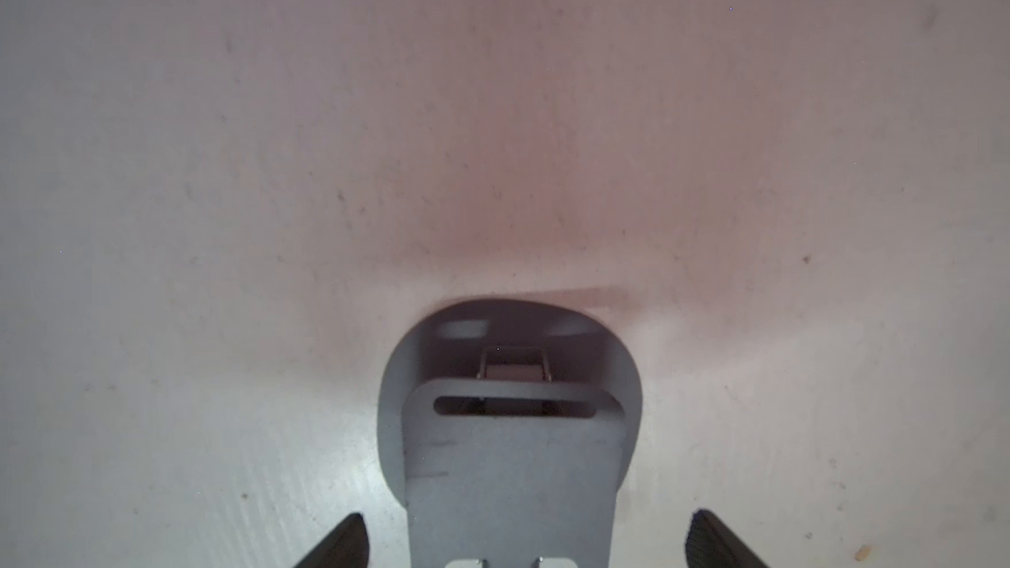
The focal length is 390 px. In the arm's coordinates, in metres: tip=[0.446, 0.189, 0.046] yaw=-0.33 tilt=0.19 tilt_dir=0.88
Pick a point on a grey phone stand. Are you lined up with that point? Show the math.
Grey phone stand: at (513, 471)
Spot straight below the gripper: (532, 491)
Error right in the picture ≈ -0.005 m
Error up in the picture ≈ 0.007 m
Picture right, in the arm's axes = (cos(yaw), sin(yaw)) = (cos(-0.33), sin(-0.33)) = (0.946, -0.324)
Picture up, in the arm's axes = (-sin(yaw), cos(yaw)) = (0.324, 0.946)
Move = error right × picture right + error up × picture up = -0.005 × (0.946, -0.324) + 0.007 × (0.324, 0.946) = (-0.002, 0.008) m
Goal = tip + move = (0.446, 0.189) + (-0.002, 0.008) = (0.444, 0.197) m
Length of the move = √((-0.002)² + 0.008²) = 0.008 m
Lined up (within 0.02 m)? 0.008 < 0.02, so yes
